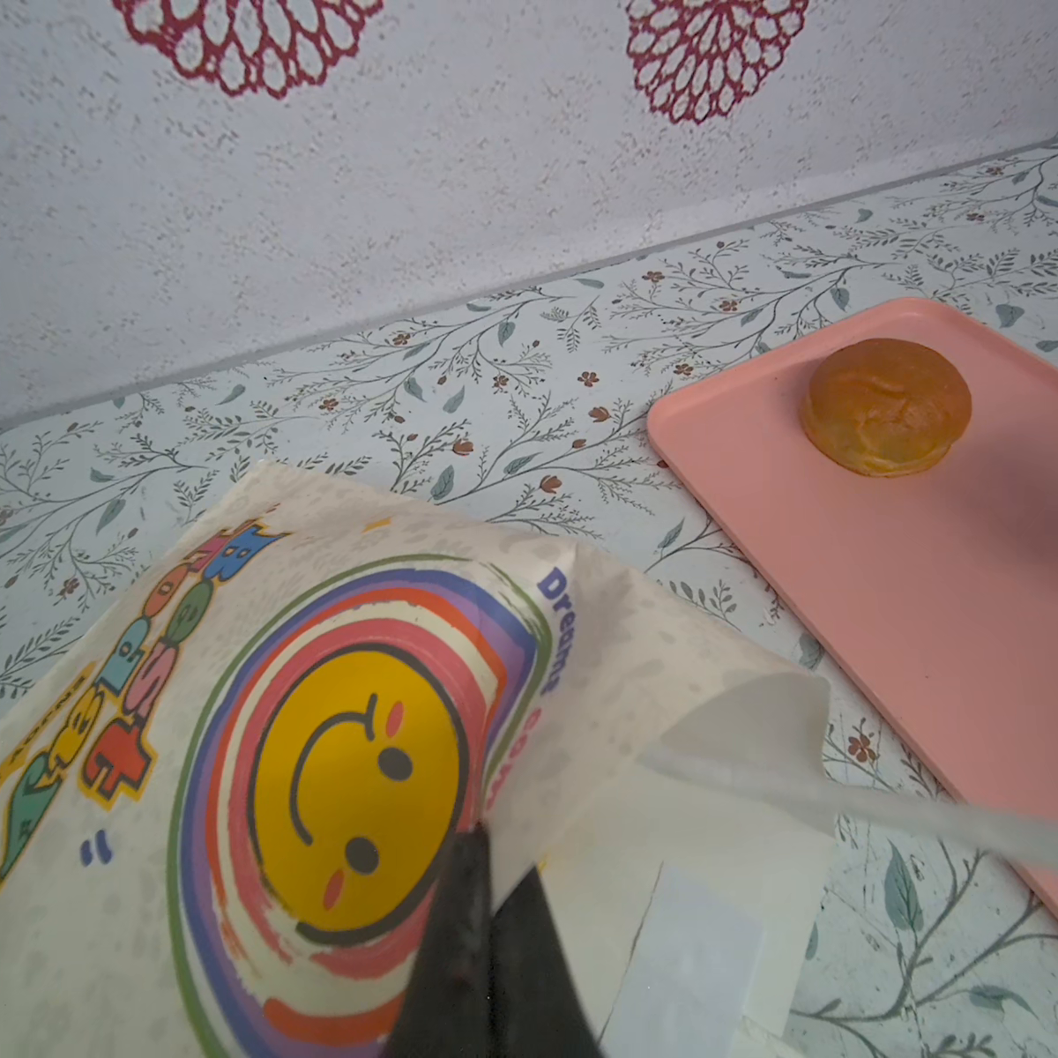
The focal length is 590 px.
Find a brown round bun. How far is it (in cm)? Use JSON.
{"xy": [886, 407], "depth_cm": 36.0}
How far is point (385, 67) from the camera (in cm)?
45.3
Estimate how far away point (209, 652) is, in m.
0.162
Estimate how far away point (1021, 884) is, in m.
0.253
